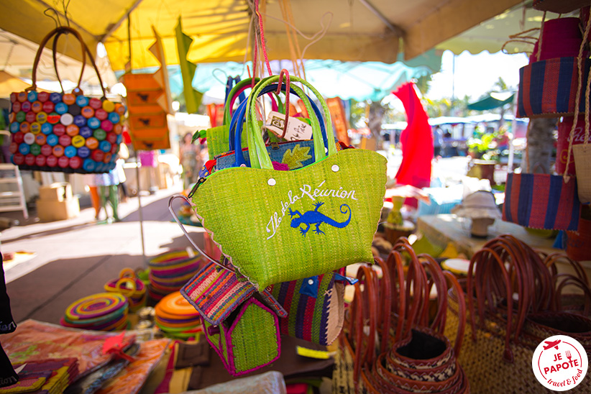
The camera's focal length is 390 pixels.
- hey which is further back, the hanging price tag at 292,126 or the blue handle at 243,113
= hanging price tag
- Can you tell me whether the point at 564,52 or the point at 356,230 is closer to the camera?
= point at 356,230
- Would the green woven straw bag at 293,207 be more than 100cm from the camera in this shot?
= Nope
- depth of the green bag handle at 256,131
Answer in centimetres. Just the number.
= 52.8
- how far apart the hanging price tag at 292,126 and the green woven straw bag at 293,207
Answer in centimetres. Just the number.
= 20.8
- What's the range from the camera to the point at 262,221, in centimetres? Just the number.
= 51.1
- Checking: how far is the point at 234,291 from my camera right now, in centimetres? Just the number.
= 58.2
